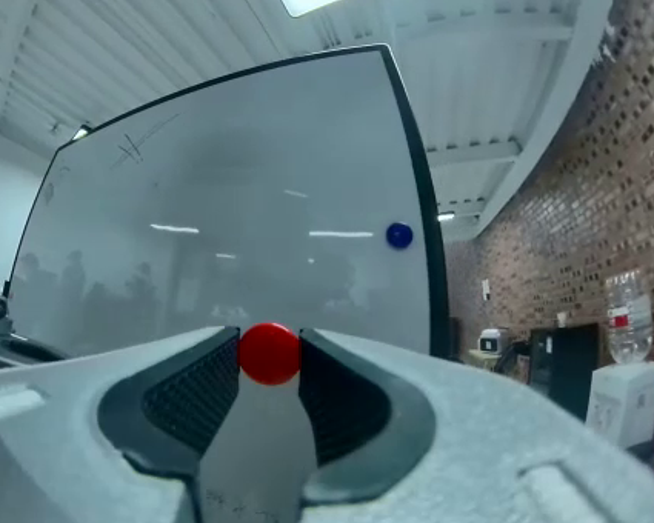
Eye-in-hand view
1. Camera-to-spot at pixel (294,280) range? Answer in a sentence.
That's 27.4 centimeters.
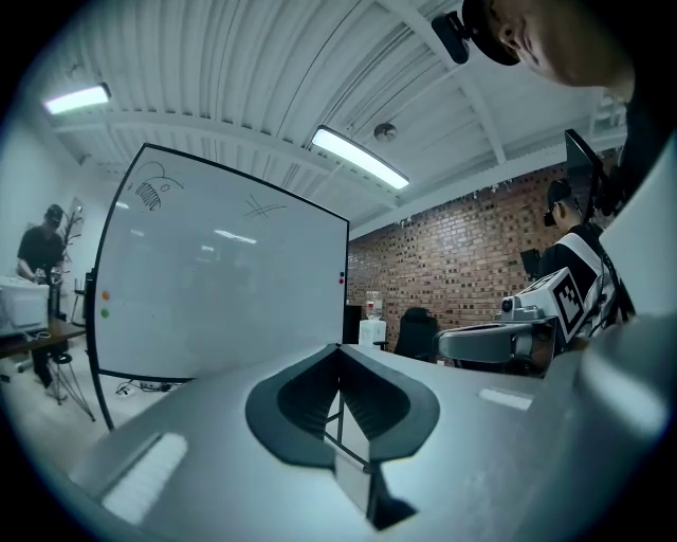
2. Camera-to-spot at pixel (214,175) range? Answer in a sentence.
That's 52.5 centimeters.
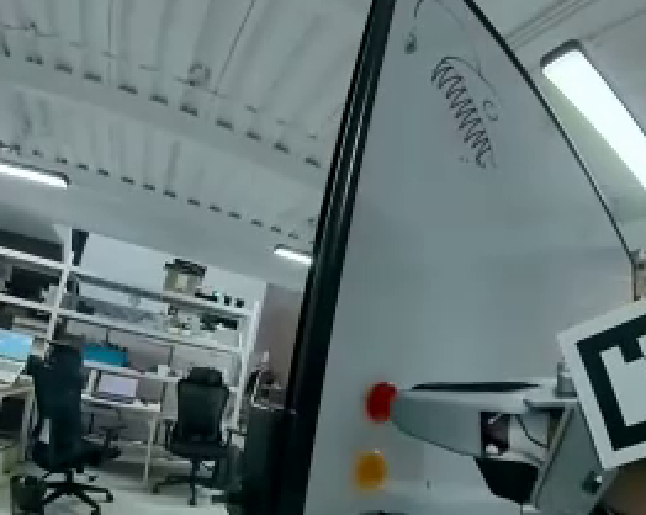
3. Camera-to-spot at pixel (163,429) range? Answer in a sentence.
That's 359.1 centimeters.
